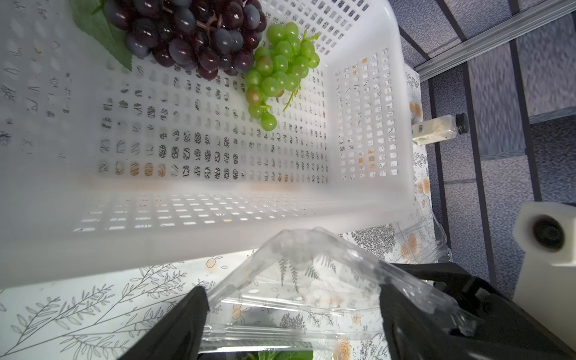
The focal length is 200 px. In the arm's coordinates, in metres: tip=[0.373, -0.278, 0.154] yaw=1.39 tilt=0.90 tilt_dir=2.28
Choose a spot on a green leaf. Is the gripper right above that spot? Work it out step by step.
Green leaf: at (94, 25)
Spot straight below the gripper: (206, 255)
Error right in the picture ≈ -0.098 m
Error up in the picture ≈ 0.161 m
Picture right, in the arm's axes = (cos(yaw), sin(yaw)) = (cos(1.39), sin(1.39)) = (0.180, 0.984)
Picture up, in the arm's axes = (-sin(yaw), cos(yaw)) = (-0.984, 0.180)
Move = error right × picture right + error up × picture up = -0.098 × (0.180, 0.984) + 0.161 × (-0.984, 0.180) = (-0.176, -0.067) m
Target = tip + move = (0.373, -0.278) + (-0.176, -0.067) = (0.197, -0.345) m
Length of the move = √((-0.176)² + (-0.067)²) = 0.188 m
Lined up (within 0.02 m)? 0.188 ≥ 0.02, so no
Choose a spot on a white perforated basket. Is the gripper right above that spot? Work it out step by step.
White perforated basket: at (145, 174)
Spot straight below the gripper: (206, 255)
Error right in the picture ≈ -0.056 m
Error up in the picture ≈ 0.067 m
Picture right, in the arm's axes = (cos(yaw), sin(yaw)) = (cos(1.39), sin(1.39)) = (0.180, 0.984)
Picture up, in the arm's axes = (-sin(yaw), cos(yaw)) = (-0.984, 0.180)
Move = error right × picture right + error up × picture up = -0.056 × (0.180, 0.984) + 0.067 × (-0.984, 0.180) = (-0.076, -0.043) m
Target = tip + move = (0.373, -0.278) + (-0.076, -0.043) = (0.297, -0.321) m
Length of the move = √((-0.076)² + (-0.043)²) = 0.087 m
Lined up (within 0.02 m)? 0.087 ≥ 0.02, so no
